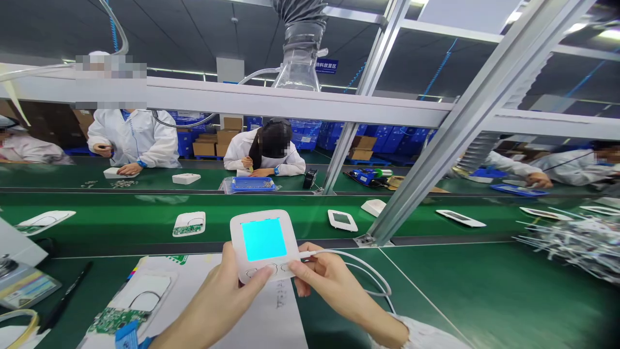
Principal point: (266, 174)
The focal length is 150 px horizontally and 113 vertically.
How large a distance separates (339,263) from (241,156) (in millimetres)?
932

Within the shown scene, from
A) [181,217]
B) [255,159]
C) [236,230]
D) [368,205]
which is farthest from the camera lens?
[255,159]

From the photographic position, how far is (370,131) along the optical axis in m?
5.070

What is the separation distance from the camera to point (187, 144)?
3.284 metres

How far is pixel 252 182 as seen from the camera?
0.840 metres

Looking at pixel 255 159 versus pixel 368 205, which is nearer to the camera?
pixel 368 205

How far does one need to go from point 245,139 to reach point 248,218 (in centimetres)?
82.0

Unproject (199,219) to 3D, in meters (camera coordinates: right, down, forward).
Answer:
(-0.235, 0.208, 0.543)

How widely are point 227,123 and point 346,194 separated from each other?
395.5cm

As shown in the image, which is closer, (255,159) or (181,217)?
(181,217)

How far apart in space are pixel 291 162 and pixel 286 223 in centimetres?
83.9

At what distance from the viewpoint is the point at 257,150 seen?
36.93 inches

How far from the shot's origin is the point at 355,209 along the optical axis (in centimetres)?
75.8

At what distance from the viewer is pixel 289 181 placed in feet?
3.519

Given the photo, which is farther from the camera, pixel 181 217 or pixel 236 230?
pixel 181 217

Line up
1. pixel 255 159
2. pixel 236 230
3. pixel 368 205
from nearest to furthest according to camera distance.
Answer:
pixel 236 230 → pixel 368 205 → pixel 255 159

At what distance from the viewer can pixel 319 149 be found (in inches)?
222.39

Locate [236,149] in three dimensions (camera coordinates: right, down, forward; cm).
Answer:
(-19.6, -22.3, 101.3)

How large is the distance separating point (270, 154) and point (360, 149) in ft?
14.389

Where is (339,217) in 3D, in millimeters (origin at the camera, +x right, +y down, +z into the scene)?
(287, 220, 608)

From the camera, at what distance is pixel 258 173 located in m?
0.957

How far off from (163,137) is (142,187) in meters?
0.399

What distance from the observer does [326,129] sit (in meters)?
5.139
